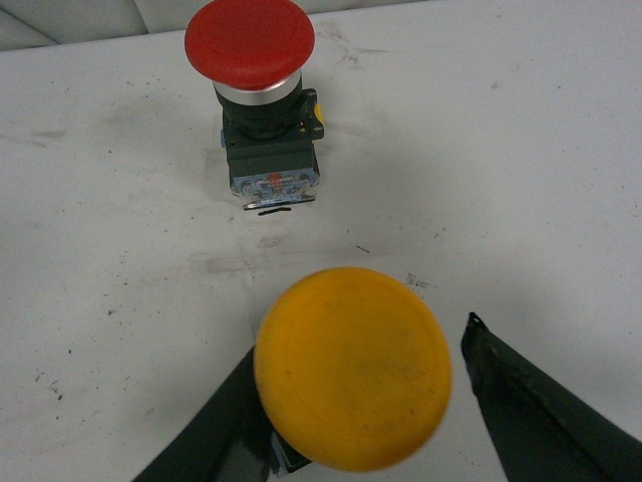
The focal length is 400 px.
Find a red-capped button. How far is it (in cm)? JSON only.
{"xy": [246, 44], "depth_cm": 11.5}
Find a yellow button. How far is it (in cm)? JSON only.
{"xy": [353, 360], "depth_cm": 7.3}
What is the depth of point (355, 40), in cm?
22.3
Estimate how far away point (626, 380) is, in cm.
14.5
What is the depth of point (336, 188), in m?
0.18
